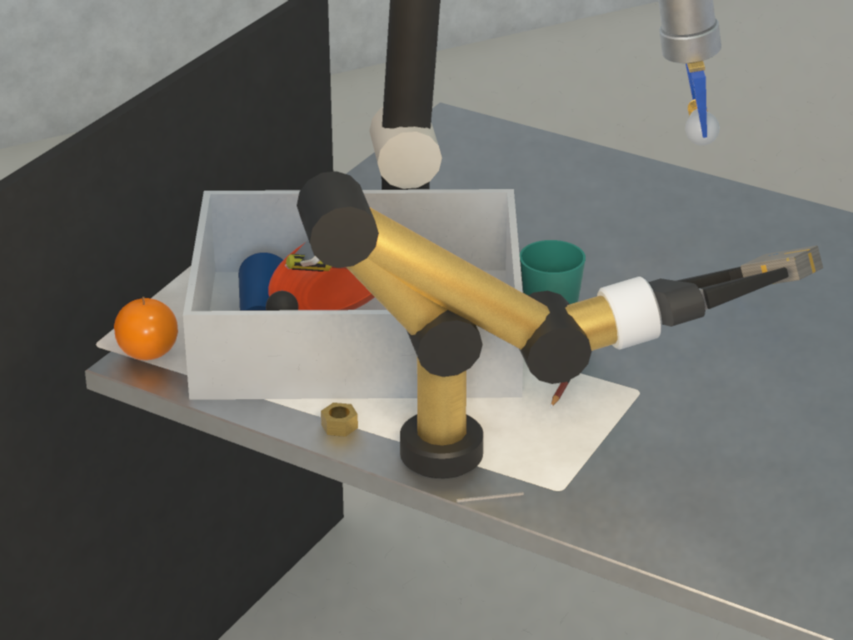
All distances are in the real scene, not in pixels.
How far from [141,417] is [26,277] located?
0.403 metres

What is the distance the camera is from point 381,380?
8.264 ft

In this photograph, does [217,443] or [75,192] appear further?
[217,443]

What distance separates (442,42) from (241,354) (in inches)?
118.98

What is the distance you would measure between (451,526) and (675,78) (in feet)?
6.227

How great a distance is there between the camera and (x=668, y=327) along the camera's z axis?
8.740 feet

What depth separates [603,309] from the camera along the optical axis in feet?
7.679

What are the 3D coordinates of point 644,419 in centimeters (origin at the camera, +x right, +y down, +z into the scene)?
(25.8, 11.8, 249.5)

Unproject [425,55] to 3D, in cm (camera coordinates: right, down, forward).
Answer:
(-0.2, -33.8, 269.6)

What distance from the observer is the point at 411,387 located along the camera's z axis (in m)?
2.525

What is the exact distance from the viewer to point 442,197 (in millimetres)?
2719

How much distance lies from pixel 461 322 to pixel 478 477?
0.679 ft

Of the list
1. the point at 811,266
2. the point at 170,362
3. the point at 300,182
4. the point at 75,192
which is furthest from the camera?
the point at 300,182

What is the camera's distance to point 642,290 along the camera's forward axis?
7.691 ft

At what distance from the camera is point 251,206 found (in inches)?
107.22

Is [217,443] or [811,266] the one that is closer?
[811,266]

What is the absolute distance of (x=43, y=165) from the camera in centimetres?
273.9
